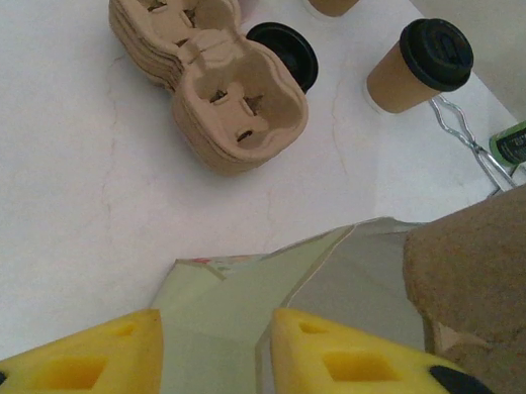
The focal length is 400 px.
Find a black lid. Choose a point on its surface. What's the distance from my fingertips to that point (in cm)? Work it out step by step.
Where the fingertips would meet: at (216, 329), depth ≈ 9.4 cm
Black lid: at (435, 50), depth ≈ 41.4 cm
Ahead = object depth - fingertip depth = 41.4 - 9.4 = 32.0 cm
Right of the fingertips ≈ 23.5 cm
Down from the fingertips ≈ -17.3 cm
Straight-line distance = sqrt(ahead^2 + right^2 + down^2) = sqrt(32.0^2 + 23.5^2 + (-17.3)^2) = 43.3 cm
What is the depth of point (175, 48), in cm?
33.5
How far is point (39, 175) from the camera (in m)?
0.353
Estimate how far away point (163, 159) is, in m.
0.394
